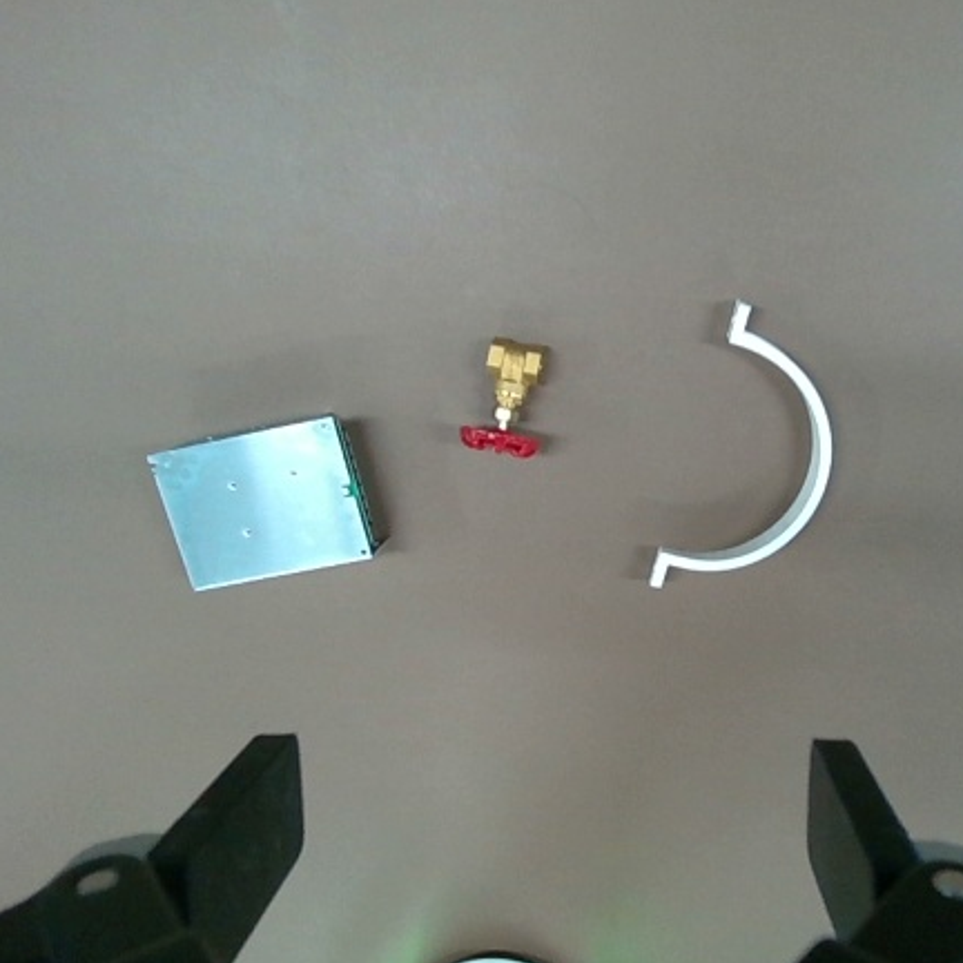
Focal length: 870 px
Prompt: Which direction and how far sideways to align the fingertips with the white curved strip at 759,549? In mm, please. Reply in plain English.
Response: From here, 110 mm to the right.

Prompt: Tell me how much farther the gripper must advance to line up with the white curved strip at 759,549. In mm, please. Reply in plain English.
Response: About 414 mm along the axis.

